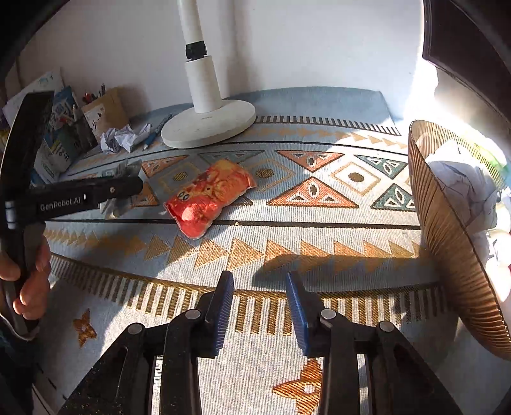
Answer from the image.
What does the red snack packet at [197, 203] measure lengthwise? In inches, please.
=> 3.1 in
